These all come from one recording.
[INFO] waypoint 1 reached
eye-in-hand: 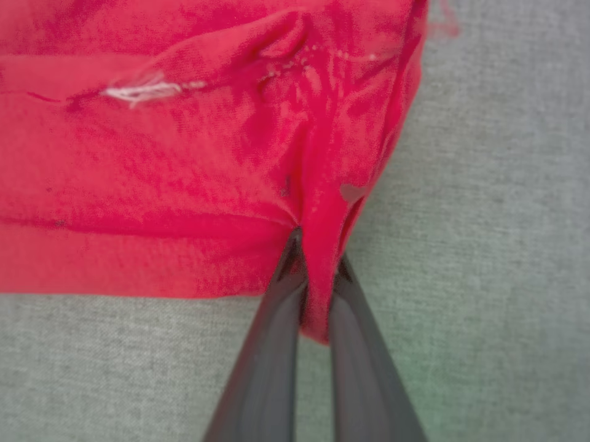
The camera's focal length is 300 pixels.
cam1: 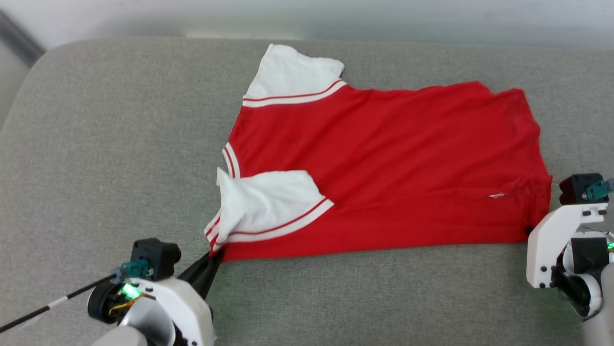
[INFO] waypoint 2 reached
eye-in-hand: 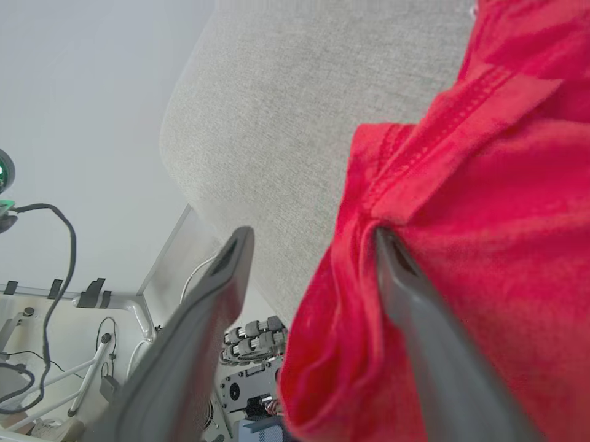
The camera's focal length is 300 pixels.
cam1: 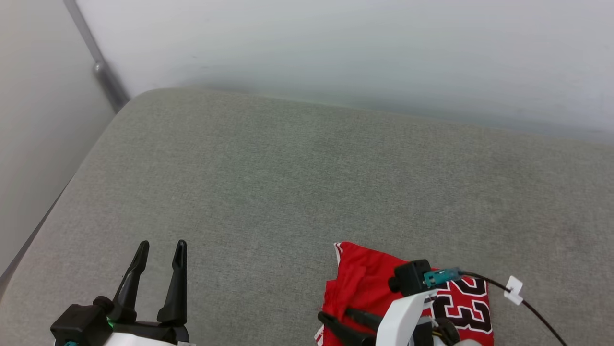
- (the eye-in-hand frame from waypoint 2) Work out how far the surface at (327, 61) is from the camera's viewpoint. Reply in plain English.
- I'd say 20.7 cm.
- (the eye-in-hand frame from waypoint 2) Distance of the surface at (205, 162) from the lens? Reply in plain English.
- I'd say 29.1 cm.
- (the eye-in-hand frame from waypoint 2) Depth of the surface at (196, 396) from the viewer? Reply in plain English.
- Around 6.6 cm.
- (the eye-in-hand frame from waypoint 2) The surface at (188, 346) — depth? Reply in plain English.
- About 6.7 cm from the camera.
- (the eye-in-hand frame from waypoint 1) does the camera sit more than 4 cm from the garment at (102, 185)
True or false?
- True
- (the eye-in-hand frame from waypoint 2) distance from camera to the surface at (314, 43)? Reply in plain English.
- 22.2 cm from the camera.
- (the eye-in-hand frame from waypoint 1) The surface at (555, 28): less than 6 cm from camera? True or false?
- False
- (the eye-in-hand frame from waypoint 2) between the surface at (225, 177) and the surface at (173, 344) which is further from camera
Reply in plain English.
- The surface at (225, 177), by depth.
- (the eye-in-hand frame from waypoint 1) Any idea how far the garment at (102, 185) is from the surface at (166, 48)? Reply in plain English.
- About 4.7 cm apart.
